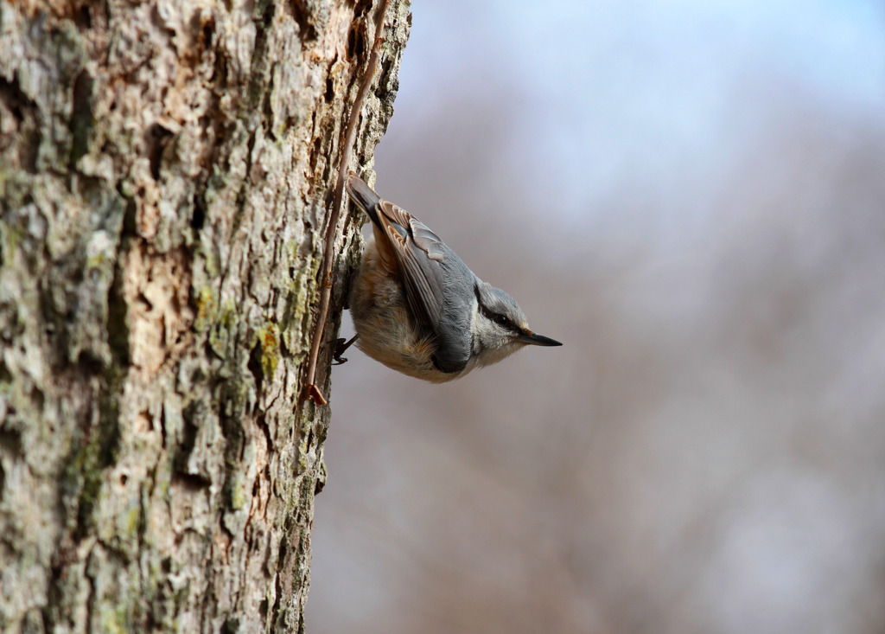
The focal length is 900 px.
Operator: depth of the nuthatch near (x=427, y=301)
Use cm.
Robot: 42.7 cm.
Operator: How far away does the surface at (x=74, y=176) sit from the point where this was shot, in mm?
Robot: 257 mm.
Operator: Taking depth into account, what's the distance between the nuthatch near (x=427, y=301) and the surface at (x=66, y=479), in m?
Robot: 0.205 m.
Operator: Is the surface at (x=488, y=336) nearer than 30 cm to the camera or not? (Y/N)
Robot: N.
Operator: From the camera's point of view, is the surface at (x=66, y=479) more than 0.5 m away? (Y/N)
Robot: N.
